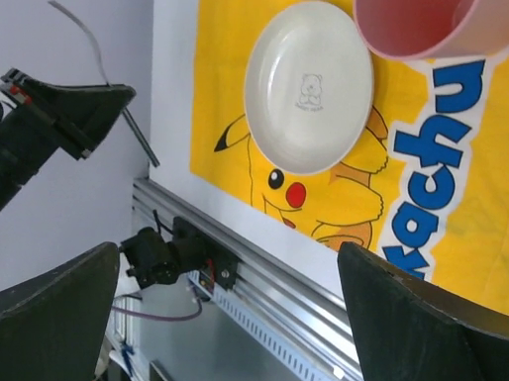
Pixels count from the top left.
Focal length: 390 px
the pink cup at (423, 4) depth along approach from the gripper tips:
231 mm.
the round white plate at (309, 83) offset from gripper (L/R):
Right 92 mm.
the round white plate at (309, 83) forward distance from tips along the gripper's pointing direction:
324 mm.
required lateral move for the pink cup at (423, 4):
Right.
